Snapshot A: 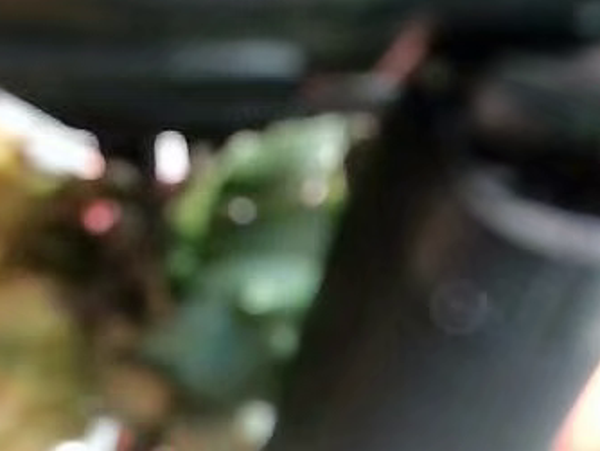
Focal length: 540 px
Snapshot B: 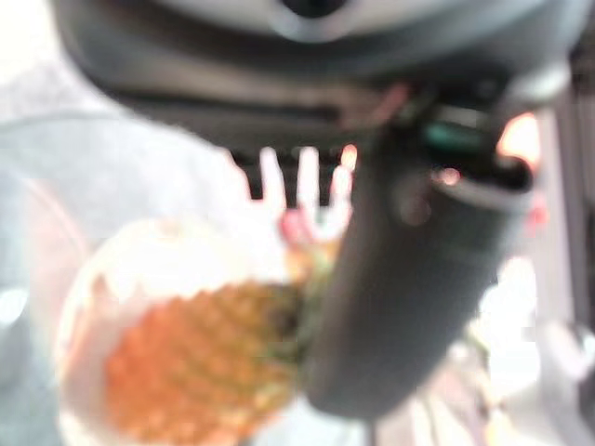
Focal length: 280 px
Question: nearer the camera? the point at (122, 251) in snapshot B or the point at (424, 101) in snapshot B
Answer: the point at (424, 101) in snapshot B

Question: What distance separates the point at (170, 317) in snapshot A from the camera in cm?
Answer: 10.6cm

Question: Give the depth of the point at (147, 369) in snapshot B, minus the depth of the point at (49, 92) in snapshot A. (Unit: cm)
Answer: 7.9cm

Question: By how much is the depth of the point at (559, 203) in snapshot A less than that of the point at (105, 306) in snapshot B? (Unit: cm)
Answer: 9.9cm

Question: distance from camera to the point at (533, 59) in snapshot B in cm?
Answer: 4.2cm

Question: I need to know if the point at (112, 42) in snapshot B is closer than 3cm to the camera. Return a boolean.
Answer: false

